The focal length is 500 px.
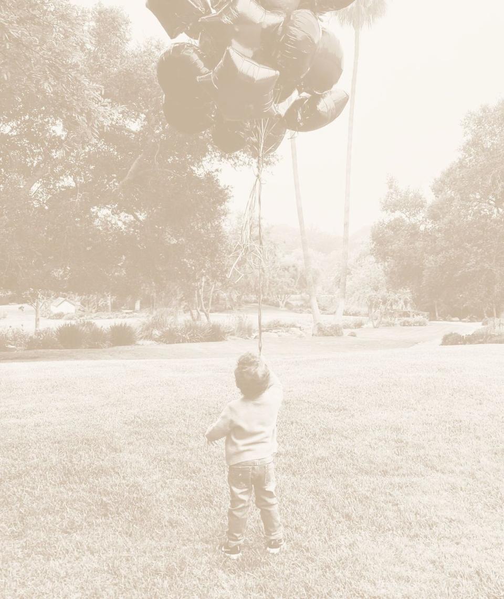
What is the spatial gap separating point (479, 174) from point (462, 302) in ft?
18.1

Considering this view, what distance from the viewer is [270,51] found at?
138 inches

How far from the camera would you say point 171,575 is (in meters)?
3.04

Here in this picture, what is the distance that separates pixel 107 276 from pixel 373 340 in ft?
42.7

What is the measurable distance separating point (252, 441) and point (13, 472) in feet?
9.38

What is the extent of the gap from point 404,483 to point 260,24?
3.78 metres

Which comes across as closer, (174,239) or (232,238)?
(174,239)

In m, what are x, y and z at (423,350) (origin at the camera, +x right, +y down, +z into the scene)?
(4.73, 1.41, 13.90)

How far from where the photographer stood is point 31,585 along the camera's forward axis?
2979 mm

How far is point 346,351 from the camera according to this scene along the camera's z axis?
706 inches

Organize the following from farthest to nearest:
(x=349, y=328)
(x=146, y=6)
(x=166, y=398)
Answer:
(x=349, y=328) > (x=166, y=398) > (x=146, y=6)

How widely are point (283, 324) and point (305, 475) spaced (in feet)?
81.7

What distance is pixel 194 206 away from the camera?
13.6 metres

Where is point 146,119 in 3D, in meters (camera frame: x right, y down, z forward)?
(-2.80, -4.77, 13.33)

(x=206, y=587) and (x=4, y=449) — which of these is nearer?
(x=206, y=587)

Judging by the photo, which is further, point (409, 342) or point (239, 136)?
point (409, 342)

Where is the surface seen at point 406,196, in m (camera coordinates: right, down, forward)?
(7.04, -4.71, 23.00)

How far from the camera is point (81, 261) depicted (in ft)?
44.9

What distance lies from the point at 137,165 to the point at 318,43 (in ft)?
34.5

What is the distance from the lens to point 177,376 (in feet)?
31.7

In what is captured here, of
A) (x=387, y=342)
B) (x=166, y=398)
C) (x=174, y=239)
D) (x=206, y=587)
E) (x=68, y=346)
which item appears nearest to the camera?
(x=206, y=587)

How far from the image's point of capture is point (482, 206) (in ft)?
64.3

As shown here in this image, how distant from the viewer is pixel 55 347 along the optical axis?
694 inches
